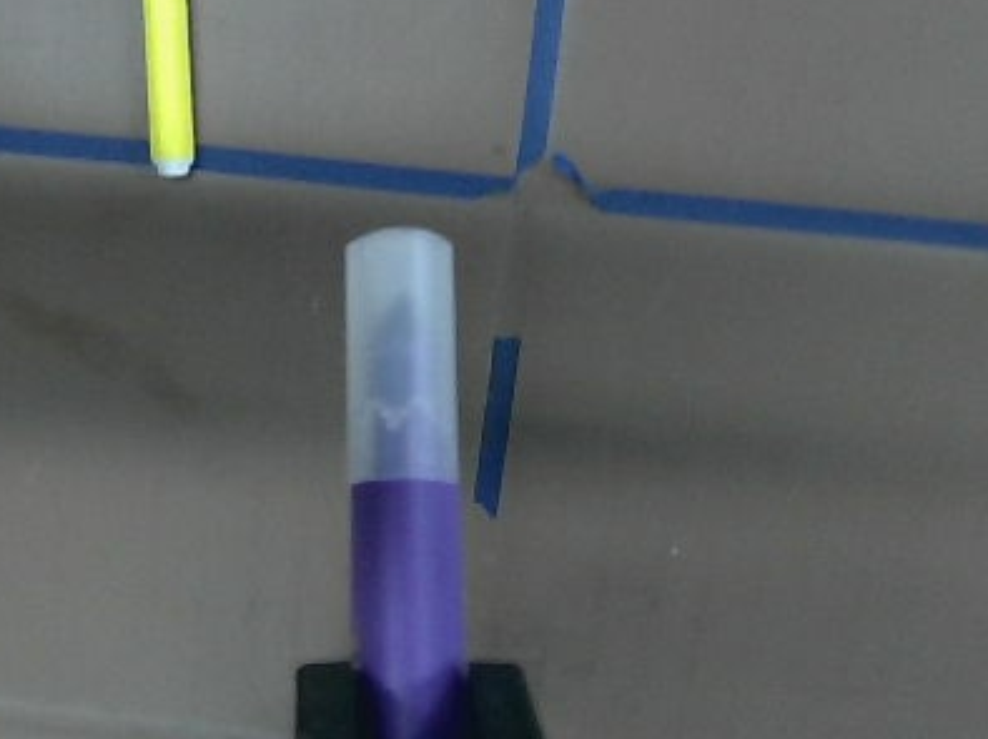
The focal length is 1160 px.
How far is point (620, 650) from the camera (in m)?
0.46
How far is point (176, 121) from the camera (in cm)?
41.8
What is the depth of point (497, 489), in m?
0.45
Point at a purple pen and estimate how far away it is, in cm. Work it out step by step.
Position in the image: (402, 269)
Edge pixels: (355, 567), (462, 563)
Size in the image = √((462 − 355)² + (567 − 563)²) = 107 px
Physical size ≈ 1.5 cm
Depth = focal length × physical size / size in the image = 1160 × 1.5 / 107 = 16.3 cm
